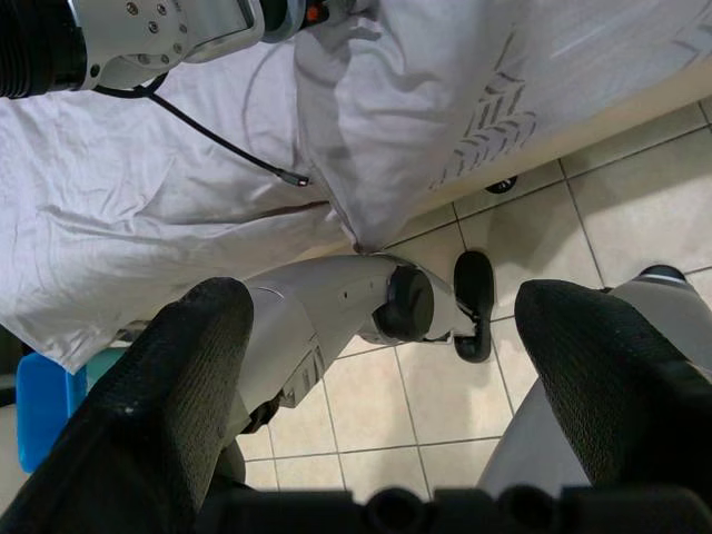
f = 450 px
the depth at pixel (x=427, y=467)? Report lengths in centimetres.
Estimated at 78.7 centimetres.
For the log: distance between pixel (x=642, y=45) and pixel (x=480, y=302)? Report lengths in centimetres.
roughly 43.5 centimetres
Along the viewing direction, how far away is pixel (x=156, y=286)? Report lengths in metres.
Somewhere near 0.629 metres.
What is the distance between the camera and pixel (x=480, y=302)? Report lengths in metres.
Close to 0.717 metres.
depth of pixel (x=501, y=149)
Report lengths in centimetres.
Close to 46.1 centimetres.
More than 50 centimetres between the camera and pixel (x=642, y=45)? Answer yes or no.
no
